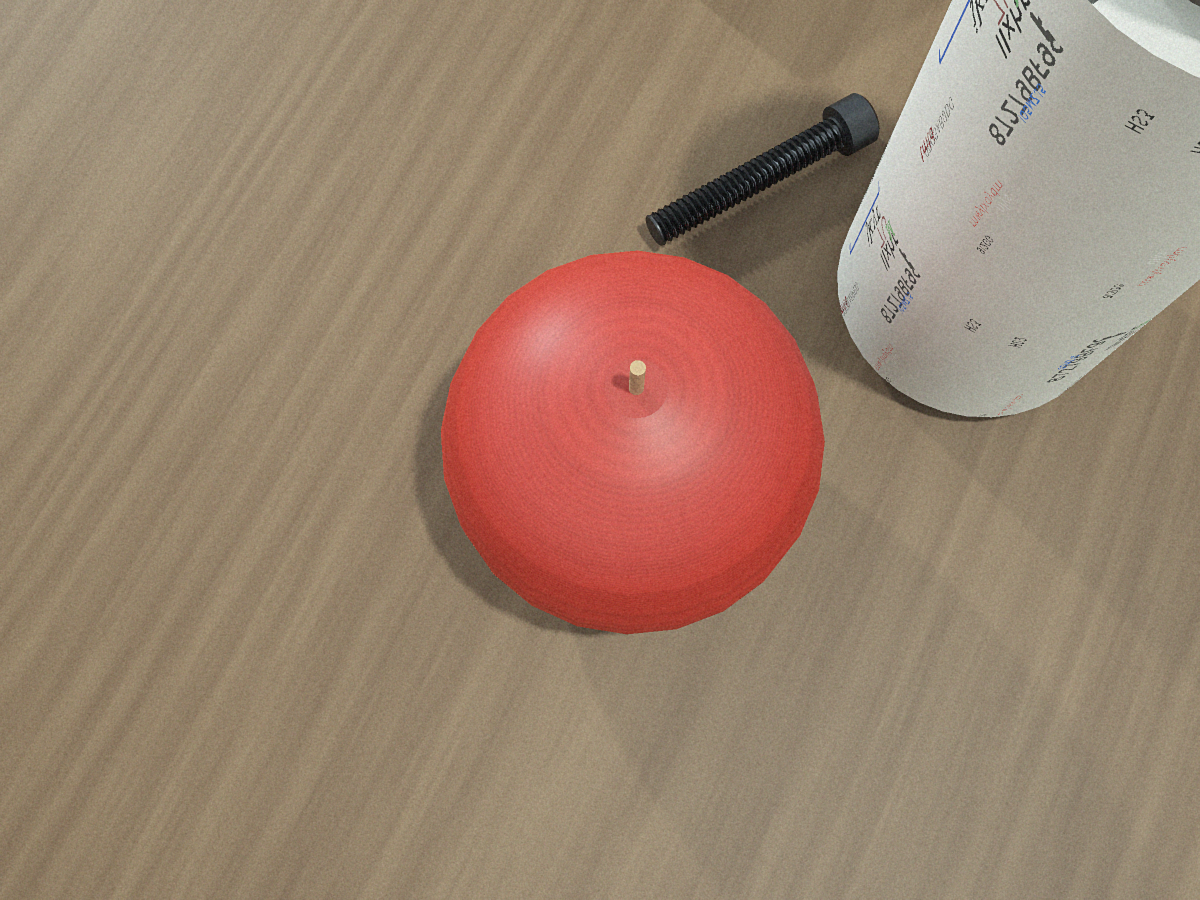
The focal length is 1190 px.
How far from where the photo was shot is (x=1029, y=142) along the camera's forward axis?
16.8 centimetres

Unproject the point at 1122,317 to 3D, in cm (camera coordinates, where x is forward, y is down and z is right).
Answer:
(20.5, -2.3, 9.0)

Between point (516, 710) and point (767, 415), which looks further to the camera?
point (516, 710)

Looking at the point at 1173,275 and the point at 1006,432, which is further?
the point at 1006,432

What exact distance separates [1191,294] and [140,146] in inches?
9.76

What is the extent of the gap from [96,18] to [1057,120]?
0.237 metres

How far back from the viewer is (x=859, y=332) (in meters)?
0.259

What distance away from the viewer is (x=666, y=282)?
209 millimetres

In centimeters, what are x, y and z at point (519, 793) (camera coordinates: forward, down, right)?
(24.5, 7.1, -1.7)

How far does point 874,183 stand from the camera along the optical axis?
235 millimetres

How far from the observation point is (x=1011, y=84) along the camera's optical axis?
0.164 metres

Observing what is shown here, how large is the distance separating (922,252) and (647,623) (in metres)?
0.082

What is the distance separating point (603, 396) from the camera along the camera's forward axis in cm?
19.7

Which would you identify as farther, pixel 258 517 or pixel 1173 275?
pixel 258 517

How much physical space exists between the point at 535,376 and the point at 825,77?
134 mm

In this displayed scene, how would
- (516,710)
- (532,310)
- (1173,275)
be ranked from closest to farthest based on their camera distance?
(1173,275) → (532,310) → (516,710)

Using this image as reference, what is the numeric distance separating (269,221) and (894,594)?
165mm

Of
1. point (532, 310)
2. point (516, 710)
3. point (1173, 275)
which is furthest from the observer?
point (516, 710)

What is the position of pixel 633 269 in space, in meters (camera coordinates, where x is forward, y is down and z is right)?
(0.211, -0.032, 0.006)

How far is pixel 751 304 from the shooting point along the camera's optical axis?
0.214m

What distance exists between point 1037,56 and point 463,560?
154 millimetres

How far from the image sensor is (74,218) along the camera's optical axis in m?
0.280

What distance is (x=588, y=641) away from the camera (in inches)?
9.97
